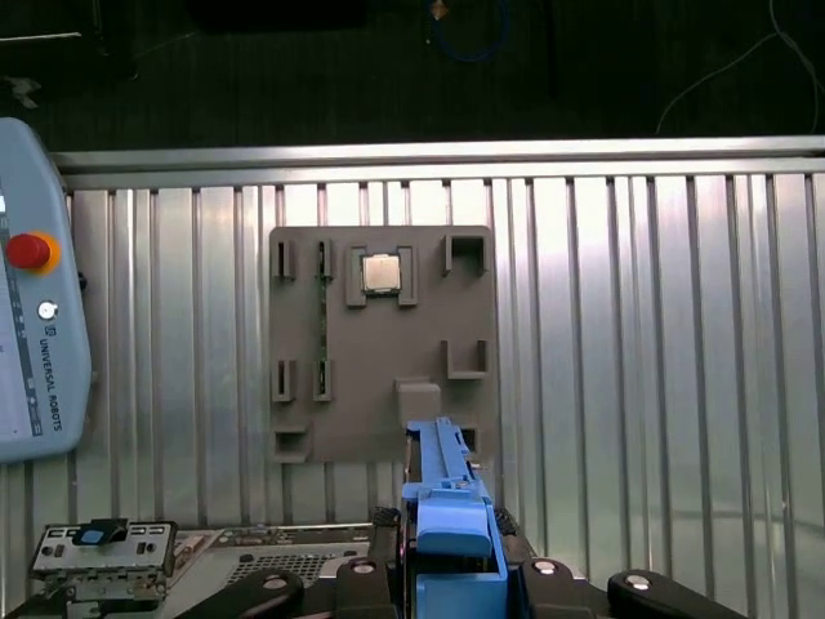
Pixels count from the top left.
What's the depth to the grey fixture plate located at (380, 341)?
46.8 centimeters
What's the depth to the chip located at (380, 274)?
46.0 centimeters
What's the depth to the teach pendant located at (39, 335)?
43.3 centimeters
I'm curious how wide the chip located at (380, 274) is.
3.4 centimeters
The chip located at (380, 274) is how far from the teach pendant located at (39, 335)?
29.9 centimeters
